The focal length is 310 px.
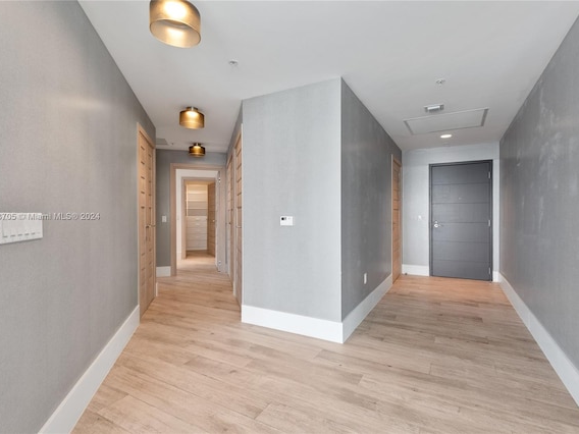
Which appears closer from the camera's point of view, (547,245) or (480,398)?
(480,398)

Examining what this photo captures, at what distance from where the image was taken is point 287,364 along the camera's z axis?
240cm

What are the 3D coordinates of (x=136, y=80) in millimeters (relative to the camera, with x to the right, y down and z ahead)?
(-1406, -1250, 2858)

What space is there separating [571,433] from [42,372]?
2.70 metres

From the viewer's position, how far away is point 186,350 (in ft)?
8.72

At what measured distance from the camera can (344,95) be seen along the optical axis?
2.85 meters

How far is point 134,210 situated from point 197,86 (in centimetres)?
138

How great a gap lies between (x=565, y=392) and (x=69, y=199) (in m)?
3.30

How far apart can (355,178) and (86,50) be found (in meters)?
2.40

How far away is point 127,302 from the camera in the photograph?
9.60 feet

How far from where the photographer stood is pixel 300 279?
2989mm

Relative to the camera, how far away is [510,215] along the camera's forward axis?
4.18m

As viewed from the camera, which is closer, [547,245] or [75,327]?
[75,327]

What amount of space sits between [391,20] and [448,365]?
251cm

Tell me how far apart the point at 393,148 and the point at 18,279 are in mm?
5105

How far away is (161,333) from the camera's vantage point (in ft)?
10.0

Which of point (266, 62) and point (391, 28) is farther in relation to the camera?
point (266, 62)

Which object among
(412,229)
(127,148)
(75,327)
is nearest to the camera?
(75,327)

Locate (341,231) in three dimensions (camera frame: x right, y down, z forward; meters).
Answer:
(0.48, 0.13, 2.80)

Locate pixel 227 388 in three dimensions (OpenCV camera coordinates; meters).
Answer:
(-0.41, 1.15, 2.07)

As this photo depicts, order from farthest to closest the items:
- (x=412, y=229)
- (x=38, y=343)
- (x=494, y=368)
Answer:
1. (x=412, y=229)
2. (x=494, y=368)
3. (x=38, y=343)

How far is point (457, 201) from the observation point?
5.67 meters

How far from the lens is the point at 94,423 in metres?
1.73
